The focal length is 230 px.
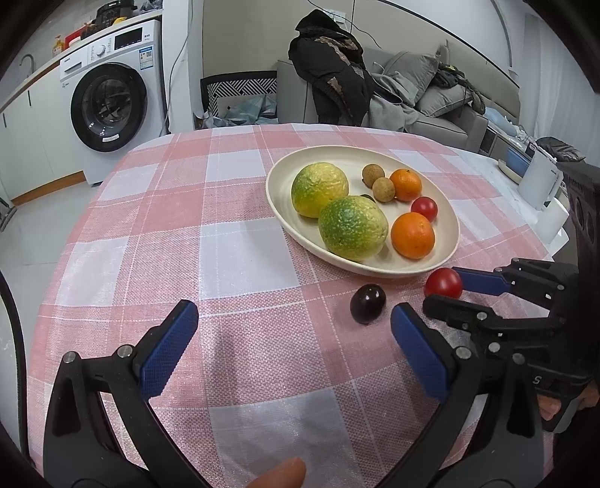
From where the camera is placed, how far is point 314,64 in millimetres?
719

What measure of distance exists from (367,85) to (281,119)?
0.655 meters

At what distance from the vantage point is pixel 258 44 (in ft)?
3.717

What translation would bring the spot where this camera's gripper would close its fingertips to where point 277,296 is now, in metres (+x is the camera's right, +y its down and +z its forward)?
(-0.011, 0.007, 0.023)

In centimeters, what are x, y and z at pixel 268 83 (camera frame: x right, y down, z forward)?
(-17.0, -104.7, 135.1)

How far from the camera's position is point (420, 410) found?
95 millimetres

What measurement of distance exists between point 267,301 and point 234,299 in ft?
0.074

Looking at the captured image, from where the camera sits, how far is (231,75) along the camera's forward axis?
48.64 inches

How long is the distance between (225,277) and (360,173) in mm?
200

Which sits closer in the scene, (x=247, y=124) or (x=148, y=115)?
(x=148, y=115)

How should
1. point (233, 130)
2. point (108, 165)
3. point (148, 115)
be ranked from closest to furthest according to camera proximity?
1. point (233, 130)
2. point (148, 115)
3. point (108, 165)

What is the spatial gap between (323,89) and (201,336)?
34.71 inches

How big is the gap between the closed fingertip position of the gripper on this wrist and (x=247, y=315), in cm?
3.6

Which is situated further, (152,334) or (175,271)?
(175,271)

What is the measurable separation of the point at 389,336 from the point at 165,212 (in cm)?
22.4

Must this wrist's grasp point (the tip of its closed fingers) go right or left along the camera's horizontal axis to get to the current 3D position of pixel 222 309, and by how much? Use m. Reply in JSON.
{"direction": "left", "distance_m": 0.047}

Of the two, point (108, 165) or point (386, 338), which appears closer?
point (386, 338)

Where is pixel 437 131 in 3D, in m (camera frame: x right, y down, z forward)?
(0.824, -0.591, 1.030)

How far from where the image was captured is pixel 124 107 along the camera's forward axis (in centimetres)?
89.9

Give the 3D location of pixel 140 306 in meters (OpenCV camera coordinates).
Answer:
(-0.110, 0.052, 0.134)

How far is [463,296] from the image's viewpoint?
0.156m

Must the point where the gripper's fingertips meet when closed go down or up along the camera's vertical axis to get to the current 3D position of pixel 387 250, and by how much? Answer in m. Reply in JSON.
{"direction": "up", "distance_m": 0.022}

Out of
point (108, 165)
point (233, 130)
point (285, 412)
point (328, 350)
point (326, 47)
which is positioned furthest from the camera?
point (108, 165)

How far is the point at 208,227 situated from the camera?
0.195 m

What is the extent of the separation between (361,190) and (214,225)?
15.8cm

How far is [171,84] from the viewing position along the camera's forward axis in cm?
80.7

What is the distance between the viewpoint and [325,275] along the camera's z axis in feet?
0.551
